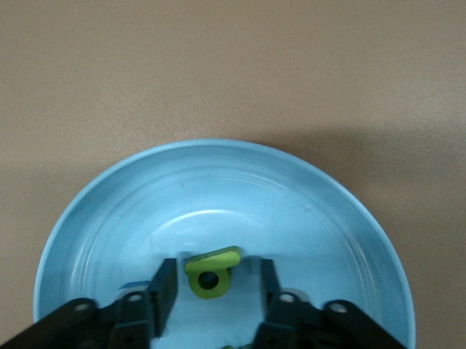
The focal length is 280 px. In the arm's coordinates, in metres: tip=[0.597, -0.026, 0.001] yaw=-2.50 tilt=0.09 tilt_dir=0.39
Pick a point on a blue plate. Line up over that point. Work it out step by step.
Blue plate: at (110, 211)
Where the gripper would land: (217, 284)
Gap right in the image ≈ -0.061 m
Gap up in the image ≈ 0.044 m
Image right, in the arm's axes = (cos(yaw), sin(yaw)) = (cos(-2.50), sin(-2.50)) = (-0.801, -0.598)
Image up, in the arm's axes = (-sin(yaw), cos(yaw)) = (0.598, -0.801)
Move = gap right × image right + gap up × image up = -0.061 × (-0.801, -0.598) + 0.044 × (0.598, -0.801) = (0.075, 0.001) m
Target = tip + move = (0.597, -0.026) + (0.075, 0.001) = (0.672, -0.025) m
Length of the move = √(0.075² + 0.001²) = 0.075 m
Lined up already (within 0.02 m)? 0.075 ≥ 0.02, so no
